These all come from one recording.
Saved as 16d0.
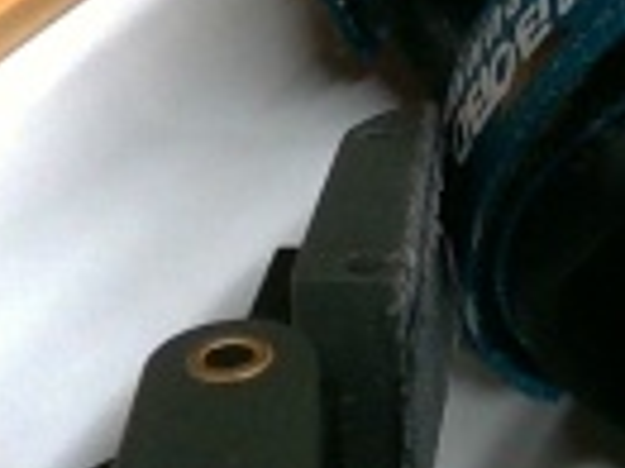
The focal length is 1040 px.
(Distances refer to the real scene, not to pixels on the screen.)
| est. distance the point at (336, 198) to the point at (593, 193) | 2.3cm |
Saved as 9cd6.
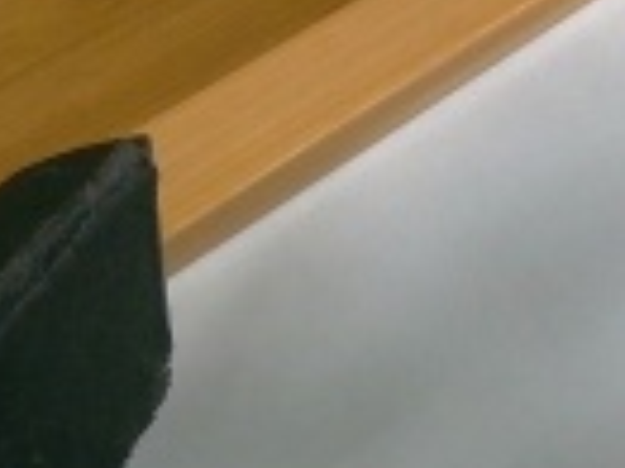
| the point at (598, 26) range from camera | 17.6cm |
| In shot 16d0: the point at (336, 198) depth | 8.8cm |
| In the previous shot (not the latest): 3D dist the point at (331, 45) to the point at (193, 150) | 3.0cm |
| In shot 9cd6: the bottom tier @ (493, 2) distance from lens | 17.0cm |
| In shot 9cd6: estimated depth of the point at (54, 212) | 8.4cm |
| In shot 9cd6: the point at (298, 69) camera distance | 16.7cm |
